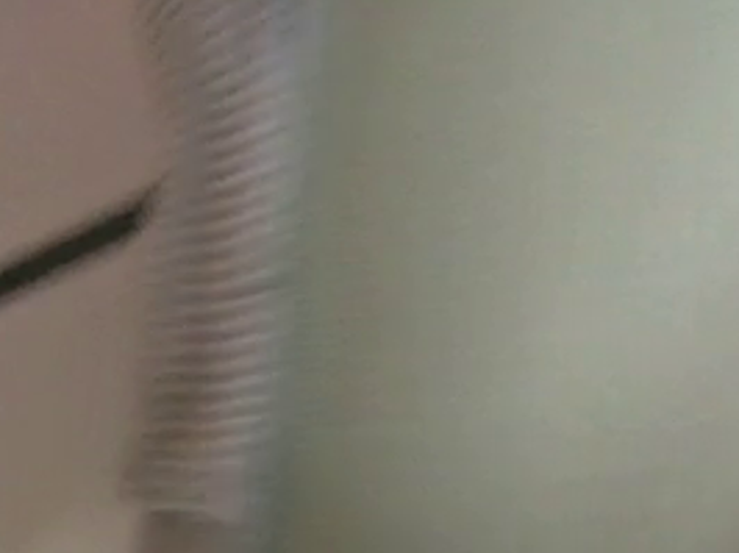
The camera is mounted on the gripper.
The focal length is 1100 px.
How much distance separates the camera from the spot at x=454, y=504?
About 0.119 metres from the camera.
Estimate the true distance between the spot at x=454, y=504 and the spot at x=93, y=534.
About 0.040 metres, straight-line.
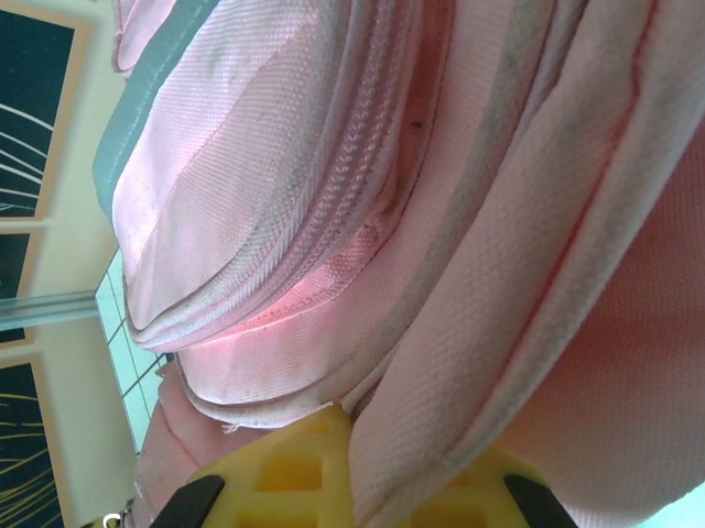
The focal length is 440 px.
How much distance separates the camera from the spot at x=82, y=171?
About 0.536 metres from the camera.
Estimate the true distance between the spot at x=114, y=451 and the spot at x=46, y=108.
About 0.578 metres, straight-line.
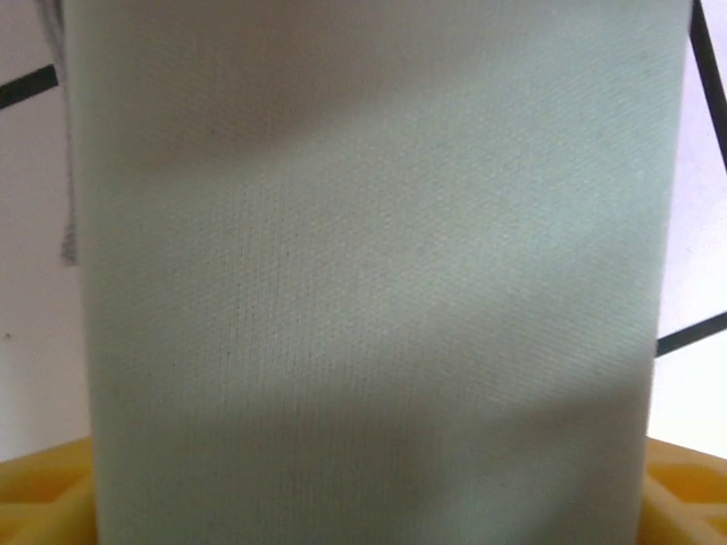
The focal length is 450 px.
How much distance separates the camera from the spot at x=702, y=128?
About 0.091 metres from the camera.
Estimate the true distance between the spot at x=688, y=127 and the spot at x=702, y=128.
About 0.003 metres, straight-line.
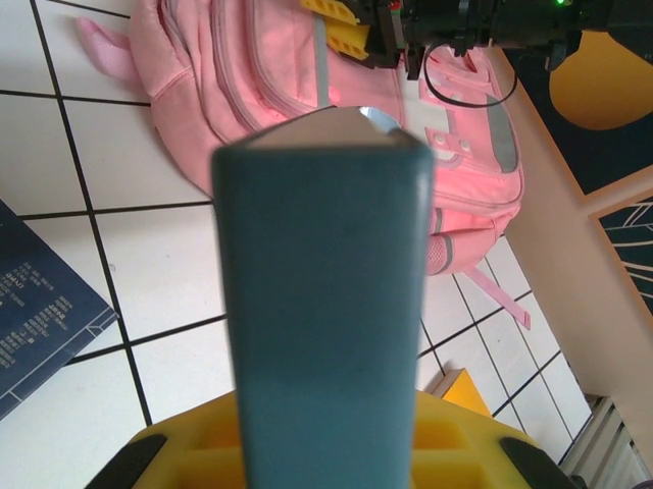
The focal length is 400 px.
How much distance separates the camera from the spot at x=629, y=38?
About 0.236 metres from the camera.
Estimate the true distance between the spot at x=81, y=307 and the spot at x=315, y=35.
About 0.275 metres, straight-line.
